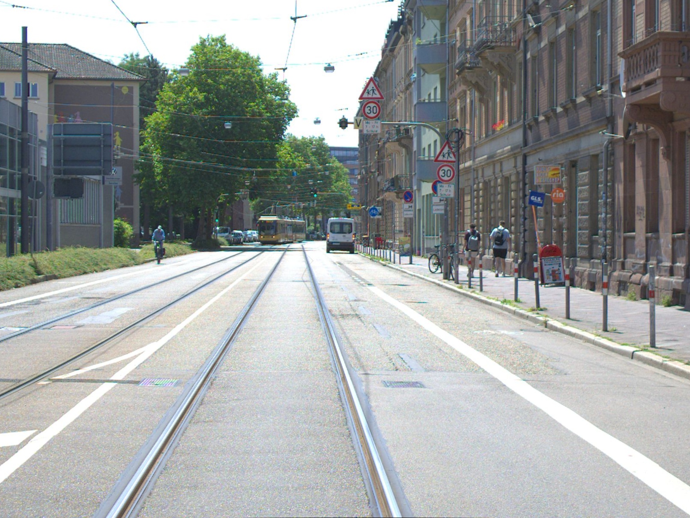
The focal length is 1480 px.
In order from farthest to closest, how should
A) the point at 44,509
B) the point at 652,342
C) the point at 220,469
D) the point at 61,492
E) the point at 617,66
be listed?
the point at 617,66, the point at 652,342, the point at 220,469, the point at 61,492, the point at 44,509

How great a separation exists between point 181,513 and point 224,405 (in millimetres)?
4796

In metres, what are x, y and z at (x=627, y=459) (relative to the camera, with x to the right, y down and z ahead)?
(1.93, 1.36, 10.09)

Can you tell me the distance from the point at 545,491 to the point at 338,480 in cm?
128

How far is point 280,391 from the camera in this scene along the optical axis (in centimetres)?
1386

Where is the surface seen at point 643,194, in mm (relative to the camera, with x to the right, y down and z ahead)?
(6608, -1412, 32698)

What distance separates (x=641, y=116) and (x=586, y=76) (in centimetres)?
1091

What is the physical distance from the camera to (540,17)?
4476cm

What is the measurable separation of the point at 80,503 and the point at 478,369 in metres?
8.73

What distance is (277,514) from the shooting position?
797cm

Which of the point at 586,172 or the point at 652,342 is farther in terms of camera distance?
the point at 586,172

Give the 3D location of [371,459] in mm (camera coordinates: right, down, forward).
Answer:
(178, 1332, 9876)

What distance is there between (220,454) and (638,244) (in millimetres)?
23913

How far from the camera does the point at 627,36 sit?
110 ft

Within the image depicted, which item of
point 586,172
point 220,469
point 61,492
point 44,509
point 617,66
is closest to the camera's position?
point 44,509

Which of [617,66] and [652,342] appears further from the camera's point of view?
[617,66]

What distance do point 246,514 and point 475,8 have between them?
58.8m

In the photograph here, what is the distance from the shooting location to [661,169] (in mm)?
30593

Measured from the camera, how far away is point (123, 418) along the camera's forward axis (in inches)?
469

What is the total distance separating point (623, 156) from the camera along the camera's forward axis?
111 feet

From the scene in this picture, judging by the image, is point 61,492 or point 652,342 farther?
point 652,342

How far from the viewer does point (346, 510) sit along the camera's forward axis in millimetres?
8116

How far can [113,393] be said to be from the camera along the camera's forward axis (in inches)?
539
